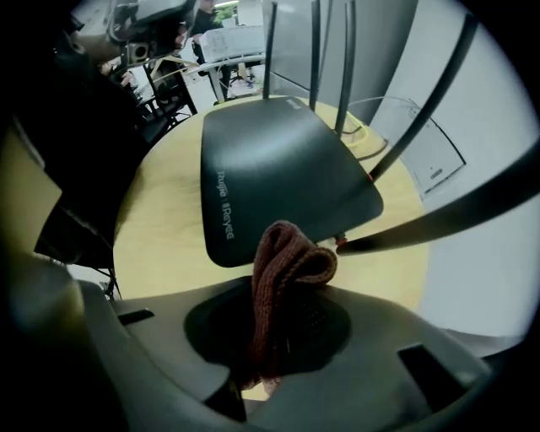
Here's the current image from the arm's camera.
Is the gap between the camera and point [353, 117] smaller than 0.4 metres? yes
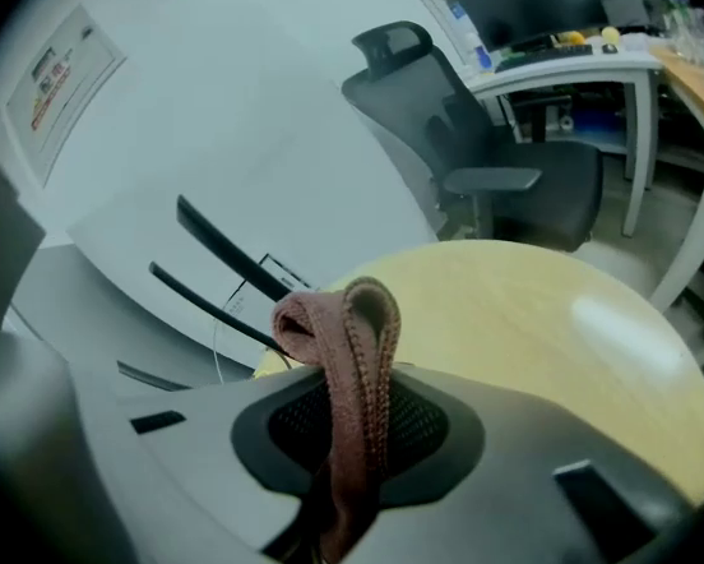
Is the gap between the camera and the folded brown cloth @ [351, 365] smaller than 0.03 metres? no
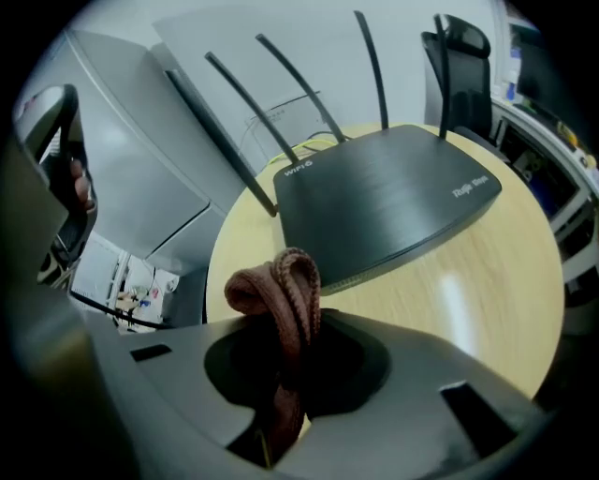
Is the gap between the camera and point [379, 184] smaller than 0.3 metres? yes
